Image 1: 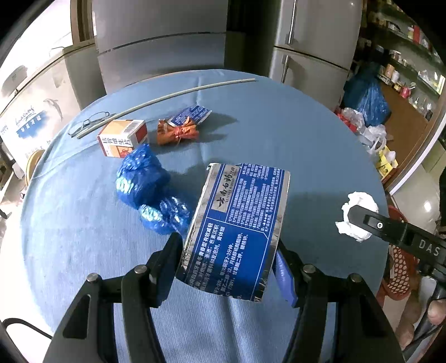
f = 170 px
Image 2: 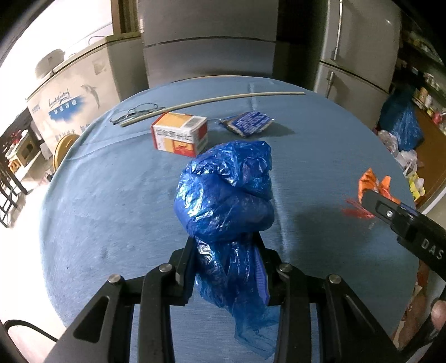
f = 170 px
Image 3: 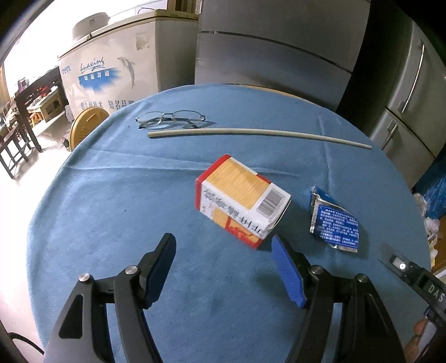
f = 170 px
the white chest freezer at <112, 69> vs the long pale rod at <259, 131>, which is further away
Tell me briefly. Looks like the white chest freezer.
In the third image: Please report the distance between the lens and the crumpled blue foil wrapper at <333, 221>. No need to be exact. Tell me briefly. Maybe 166 millimetres.
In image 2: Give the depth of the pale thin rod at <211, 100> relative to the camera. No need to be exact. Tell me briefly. 382 millimetres or so.
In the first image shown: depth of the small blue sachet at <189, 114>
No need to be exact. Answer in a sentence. The depth is 285 millimetres.
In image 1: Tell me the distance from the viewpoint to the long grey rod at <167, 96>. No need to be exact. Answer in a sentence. It's about 378 millimetres away.
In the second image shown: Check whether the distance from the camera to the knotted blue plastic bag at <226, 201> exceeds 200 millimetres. nope
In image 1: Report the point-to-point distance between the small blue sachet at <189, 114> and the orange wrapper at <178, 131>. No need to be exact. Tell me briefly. Looks like 53 millimetres.
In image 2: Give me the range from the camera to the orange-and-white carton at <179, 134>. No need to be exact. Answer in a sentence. Its depth is about 228 millimetres.
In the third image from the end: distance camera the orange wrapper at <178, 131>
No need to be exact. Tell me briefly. 255 millimetres from the camera.
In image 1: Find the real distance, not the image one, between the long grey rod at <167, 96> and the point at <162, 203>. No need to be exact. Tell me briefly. Estimated: 343 millimetres.
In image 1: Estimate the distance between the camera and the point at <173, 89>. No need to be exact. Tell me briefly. Estimated at 417 millimetres.
